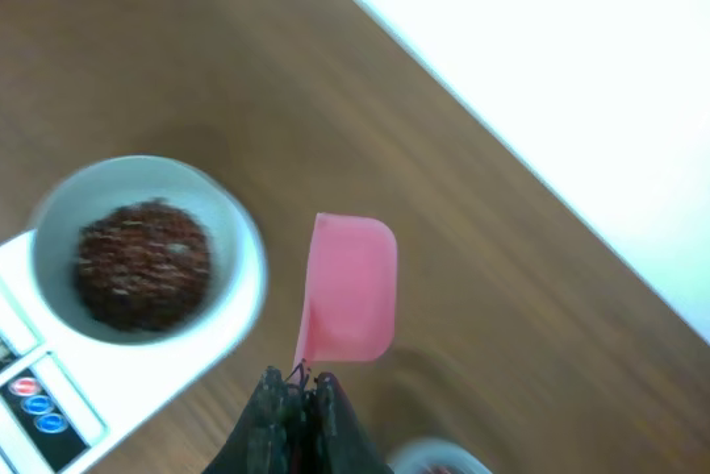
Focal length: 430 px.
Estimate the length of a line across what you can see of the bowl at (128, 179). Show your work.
Actual size: about 12.0 cm
Opposite edges: (30, 250), (239, 250)
Size in pixels = 239 - 30 = 209 px
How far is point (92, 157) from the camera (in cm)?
35.6
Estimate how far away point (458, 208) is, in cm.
43.5
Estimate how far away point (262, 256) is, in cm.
36.3
